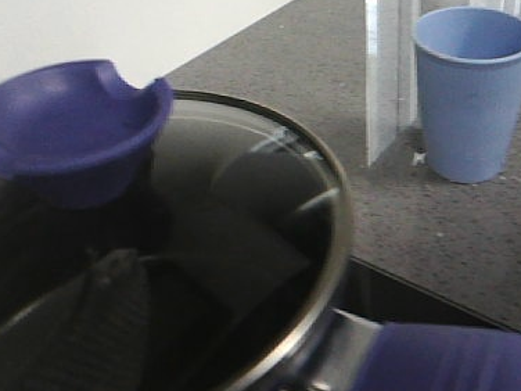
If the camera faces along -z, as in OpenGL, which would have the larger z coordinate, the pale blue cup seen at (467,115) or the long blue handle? the long blue handle
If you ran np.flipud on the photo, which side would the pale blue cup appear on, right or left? right
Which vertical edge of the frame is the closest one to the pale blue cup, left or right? right
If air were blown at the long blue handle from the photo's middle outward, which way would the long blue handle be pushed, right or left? right
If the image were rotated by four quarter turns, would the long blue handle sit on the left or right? right
